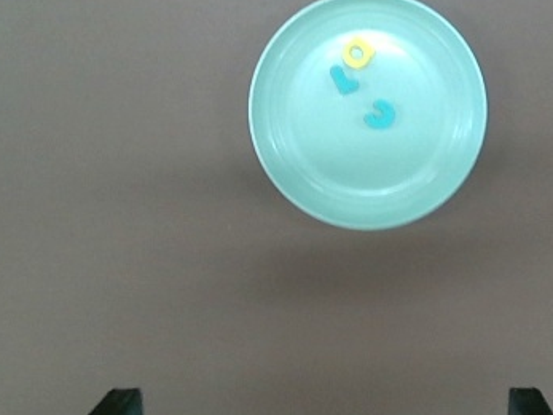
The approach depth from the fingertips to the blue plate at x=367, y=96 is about 37.1 cm.
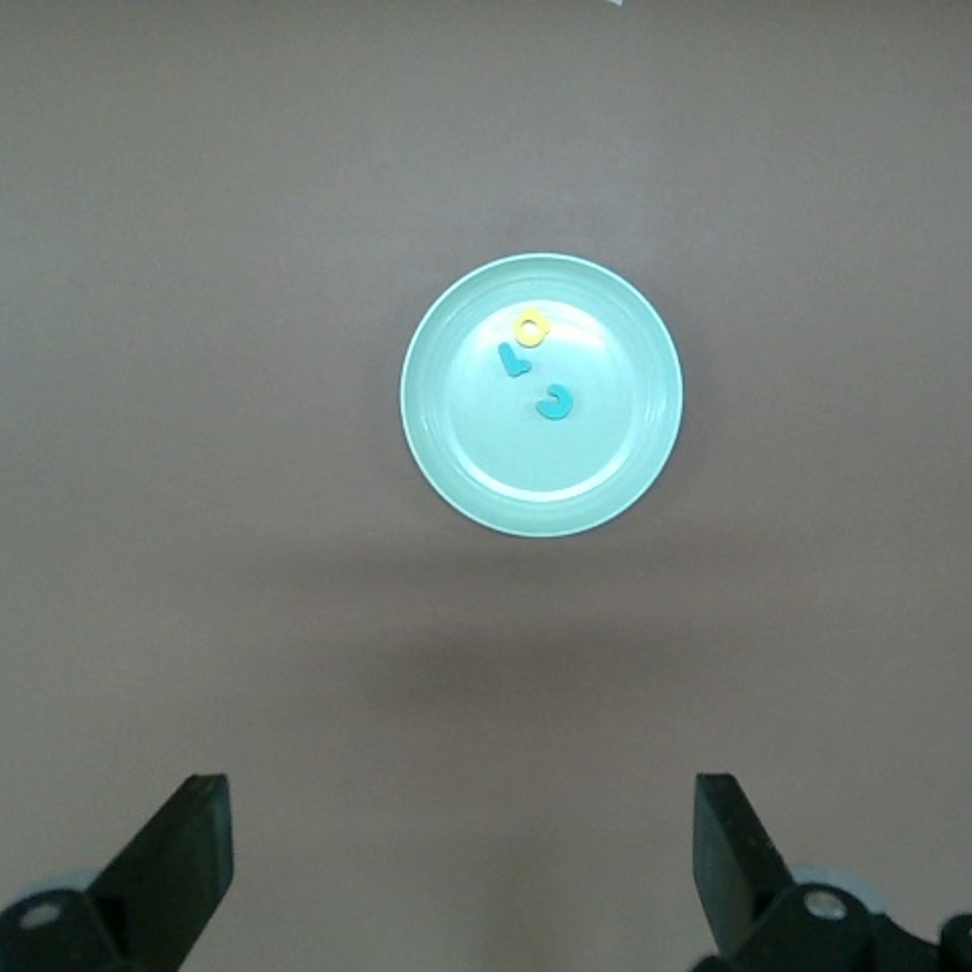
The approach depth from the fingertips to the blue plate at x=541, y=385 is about 41.1 cm.
